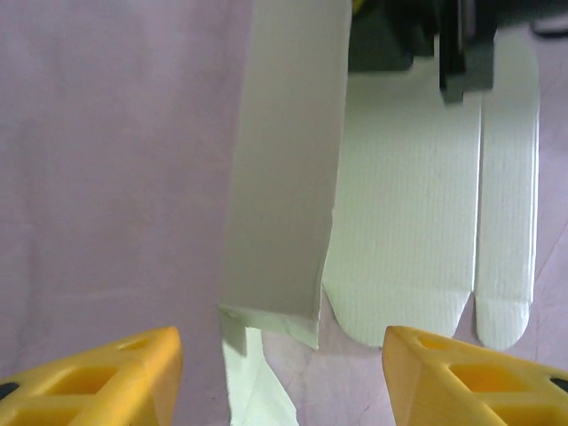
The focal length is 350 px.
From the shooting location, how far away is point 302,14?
0.406 ft

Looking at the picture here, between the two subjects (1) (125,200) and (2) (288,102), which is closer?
(2) (288,102)

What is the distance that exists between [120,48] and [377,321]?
247 mm

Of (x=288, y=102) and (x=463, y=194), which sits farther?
(x=463, y=194)

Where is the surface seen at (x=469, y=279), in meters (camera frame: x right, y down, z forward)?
(0.124, 0.042, 0.225)

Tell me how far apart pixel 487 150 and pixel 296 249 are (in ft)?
0.610

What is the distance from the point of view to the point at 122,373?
67 millimetres

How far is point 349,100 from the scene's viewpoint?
0.763 feet

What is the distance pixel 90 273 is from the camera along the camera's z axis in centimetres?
22.0

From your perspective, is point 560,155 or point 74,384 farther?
point 560,155

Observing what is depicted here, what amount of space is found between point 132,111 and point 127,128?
12 mm

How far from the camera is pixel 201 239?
0.223 m

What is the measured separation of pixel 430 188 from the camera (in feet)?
0.753

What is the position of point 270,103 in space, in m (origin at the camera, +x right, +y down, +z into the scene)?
(-0.003, -0.039, 0.123)

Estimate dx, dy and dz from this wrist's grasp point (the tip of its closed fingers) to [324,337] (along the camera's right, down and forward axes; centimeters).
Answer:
(2.8, 4.3, 12.8)

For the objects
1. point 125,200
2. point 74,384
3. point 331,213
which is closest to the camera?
point 74,384

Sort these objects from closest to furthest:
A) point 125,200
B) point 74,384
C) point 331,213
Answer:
point 74,384, point 331,213, point 125,200

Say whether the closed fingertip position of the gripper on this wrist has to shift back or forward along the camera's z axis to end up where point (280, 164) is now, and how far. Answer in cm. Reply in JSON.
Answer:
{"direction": "forward", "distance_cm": 2.7}

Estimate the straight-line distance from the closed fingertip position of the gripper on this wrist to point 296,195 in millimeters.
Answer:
49

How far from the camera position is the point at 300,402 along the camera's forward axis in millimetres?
217

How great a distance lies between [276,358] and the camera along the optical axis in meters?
0.219

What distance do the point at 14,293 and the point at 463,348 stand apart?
0.252 m

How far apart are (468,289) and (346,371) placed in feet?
0.311

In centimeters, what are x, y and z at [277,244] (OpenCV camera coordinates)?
(-0.1, 1.0, 11.8)

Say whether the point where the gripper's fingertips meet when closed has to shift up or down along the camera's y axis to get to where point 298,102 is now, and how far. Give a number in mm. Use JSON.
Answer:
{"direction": "up", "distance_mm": 74}

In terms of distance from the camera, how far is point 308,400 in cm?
21.8

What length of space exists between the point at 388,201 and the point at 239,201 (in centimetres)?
13.6
